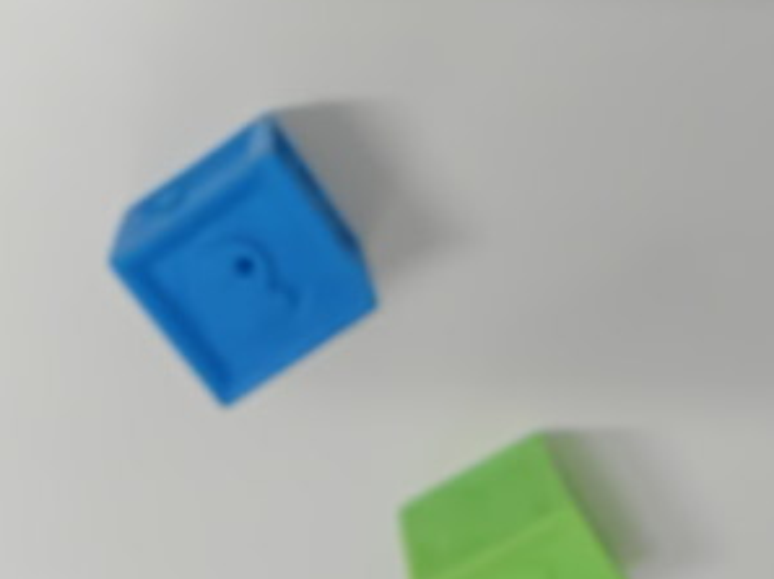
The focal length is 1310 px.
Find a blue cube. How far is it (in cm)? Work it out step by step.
Location: (237, 255)
Endpoints: (156, 321), (331, 205)
Span in the image = sqrt((331 - 156)^2 + (321 - 205)^2) = 210 px
Physical span: about 5.7 cm
Depth = focal length * physical span / span in the image = 1310 * 5.7 / 210 = 35.6 cm
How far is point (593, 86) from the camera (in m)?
0.389
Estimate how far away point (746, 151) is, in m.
0.398
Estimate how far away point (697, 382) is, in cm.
42.3
